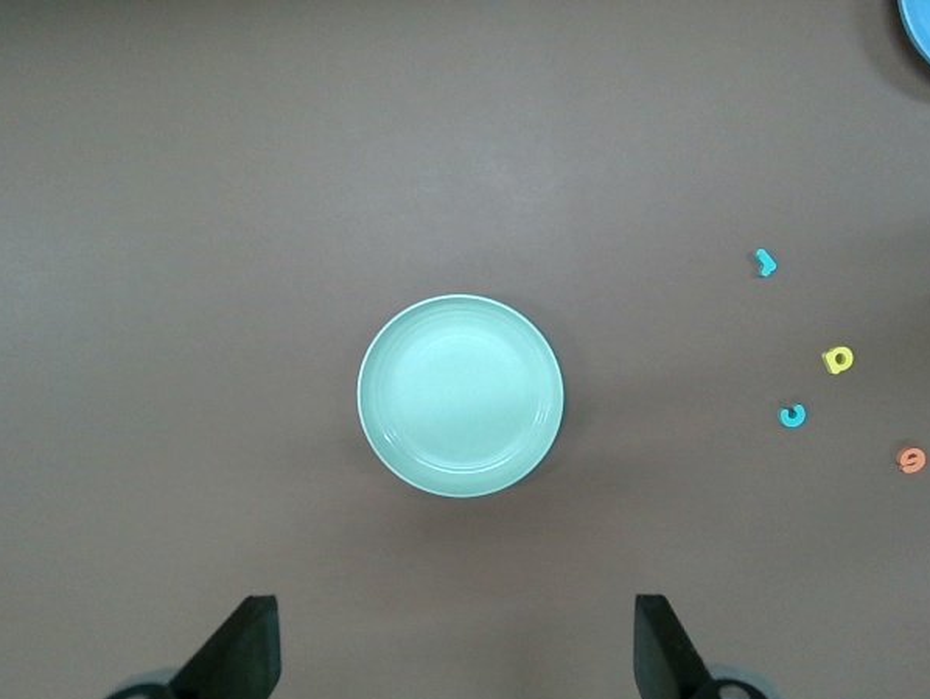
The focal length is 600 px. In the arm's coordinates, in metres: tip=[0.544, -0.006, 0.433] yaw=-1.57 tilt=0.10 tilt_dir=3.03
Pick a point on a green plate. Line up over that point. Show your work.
Green plate: at (459, 397)
Spot straight below the gripper: (490, 359)
Gap right in the picture ≈ -0.031 m
Gap up in the picture ≈ -0.037 m
Picture right, in the arm's axes = (cos(yaw), sin(yaw)) = (cos(-1.57), sin(-1.57)) = (0.001, -1.000)
Picture up, in the arm's axes = (-sin(yaw), cos(yaw)) = (1.000, 0.001)
Move = gap right × picture right + gap up × picture up = -0.031 × (0.001, -1.000) + (-0.037) × (1.000, 0.001) = (-0.037, 0.031) m
Goal = tip + move = (0.544, -0.006) + (-0.037, 0.031) = (0.507, 0.025) m
Distance to move = √((-0.037)² + 0.031²) = 0.048 m
Already lined up (within 0.02 m)? 0.048 ≥ 0.02, so no
